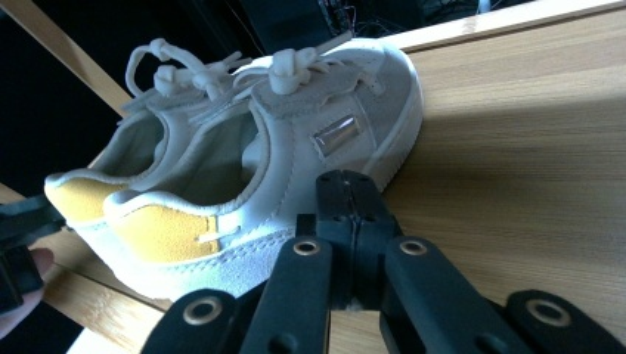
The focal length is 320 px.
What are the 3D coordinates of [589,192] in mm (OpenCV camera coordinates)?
(90, 5, 103)

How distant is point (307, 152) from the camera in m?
0.107

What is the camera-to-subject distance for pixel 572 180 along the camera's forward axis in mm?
108

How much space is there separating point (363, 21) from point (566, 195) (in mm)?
1904

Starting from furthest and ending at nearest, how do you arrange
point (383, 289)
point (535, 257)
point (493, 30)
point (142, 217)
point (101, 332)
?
point (493, 30)
point (101, 332)
point (142, 217)
point (535, 257)
point (383, 289)

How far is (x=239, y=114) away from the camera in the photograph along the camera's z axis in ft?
0.456

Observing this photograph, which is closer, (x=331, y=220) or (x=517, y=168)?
(x=331, y=220)

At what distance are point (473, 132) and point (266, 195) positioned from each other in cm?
9.8

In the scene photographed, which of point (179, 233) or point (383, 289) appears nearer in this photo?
point (383, 289)

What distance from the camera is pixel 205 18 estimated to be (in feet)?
4.239

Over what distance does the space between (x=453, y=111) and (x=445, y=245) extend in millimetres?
72

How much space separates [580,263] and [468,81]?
0.335ft

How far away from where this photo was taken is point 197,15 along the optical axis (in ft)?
4.241

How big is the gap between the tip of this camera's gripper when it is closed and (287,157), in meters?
0.023

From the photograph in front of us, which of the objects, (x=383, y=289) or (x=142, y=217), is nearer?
(x=383, y=289)

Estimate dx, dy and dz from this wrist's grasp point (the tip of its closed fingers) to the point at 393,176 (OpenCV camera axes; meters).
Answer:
(0.026, -0.007, 0.025)

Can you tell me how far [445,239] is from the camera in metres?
0.114

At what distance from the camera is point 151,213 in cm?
11.8

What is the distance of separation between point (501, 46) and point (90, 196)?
21.2cm

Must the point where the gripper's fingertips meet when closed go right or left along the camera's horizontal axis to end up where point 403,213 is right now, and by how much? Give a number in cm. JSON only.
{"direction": "right", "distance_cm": 2.8}

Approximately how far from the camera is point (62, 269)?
0.690ft

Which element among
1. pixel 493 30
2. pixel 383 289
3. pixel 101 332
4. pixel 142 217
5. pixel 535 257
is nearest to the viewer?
pixel 383 289

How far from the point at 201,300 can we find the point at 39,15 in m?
0.353

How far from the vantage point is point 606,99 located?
0.123m

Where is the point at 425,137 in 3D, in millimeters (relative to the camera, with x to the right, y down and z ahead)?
(53, -18, 150)

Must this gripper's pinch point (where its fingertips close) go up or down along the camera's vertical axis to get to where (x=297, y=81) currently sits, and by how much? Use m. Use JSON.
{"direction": "up", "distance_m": 0.044}

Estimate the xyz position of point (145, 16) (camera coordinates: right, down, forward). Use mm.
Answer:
(-678, -650, 1294)
